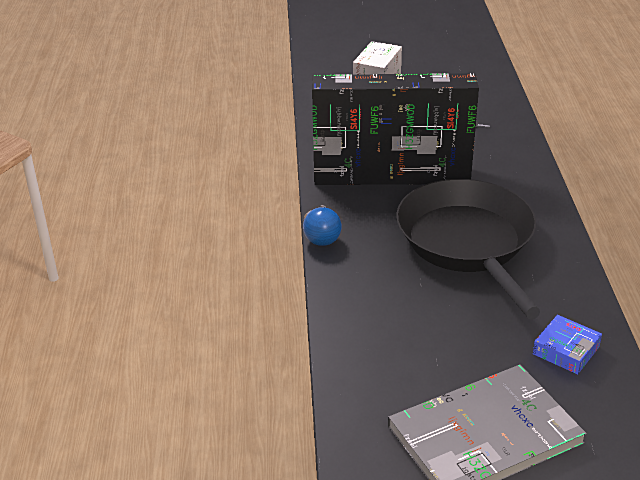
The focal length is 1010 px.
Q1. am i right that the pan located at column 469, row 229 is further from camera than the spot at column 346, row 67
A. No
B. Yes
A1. A. No

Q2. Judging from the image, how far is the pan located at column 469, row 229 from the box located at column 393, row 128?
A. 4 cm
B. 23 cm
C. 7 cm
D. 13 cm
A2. B. 23 cm

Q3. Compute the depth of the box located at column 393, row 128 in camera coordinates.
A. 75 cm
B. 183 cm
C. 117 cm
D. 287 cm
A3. B. 183 cm

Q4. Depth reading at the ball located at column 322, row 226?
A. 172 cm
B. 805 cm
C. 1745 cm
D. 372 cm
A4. A. 172 cm

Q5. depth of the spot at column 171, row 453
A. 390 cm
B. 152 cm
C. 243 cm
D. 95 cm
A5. C. 243 cm

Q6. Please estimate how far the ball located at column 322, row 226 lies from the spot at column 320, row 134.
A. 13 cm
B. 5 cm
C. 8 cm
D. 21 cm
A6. D. 21 cm

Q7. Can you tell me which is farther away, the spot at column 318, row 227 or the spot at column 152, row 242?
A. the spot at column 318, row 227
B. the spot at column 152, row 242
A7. B. the spot at column 152, row 242

